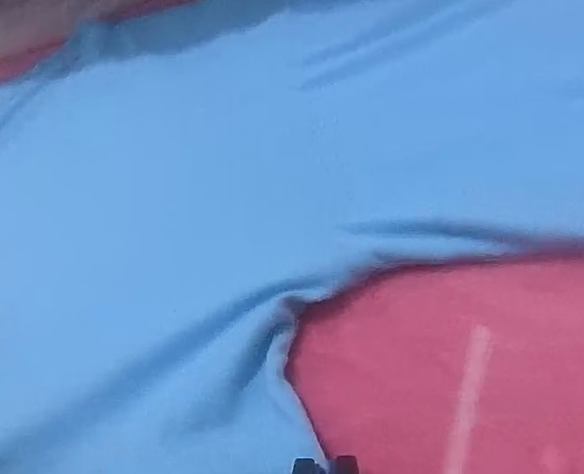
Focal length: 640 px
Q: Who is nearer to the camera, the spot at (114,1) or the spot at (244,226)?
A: the spot at (244,226)
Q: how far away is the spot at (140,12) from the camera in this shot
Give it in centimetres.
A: 36cm
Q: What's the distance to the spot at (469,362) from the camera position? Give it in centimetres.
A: 17cm
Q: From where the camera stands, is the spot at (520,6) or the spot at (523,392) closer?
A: the spot at (523,392)
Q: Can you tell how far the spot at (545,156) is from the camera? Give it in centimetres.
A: 19cm
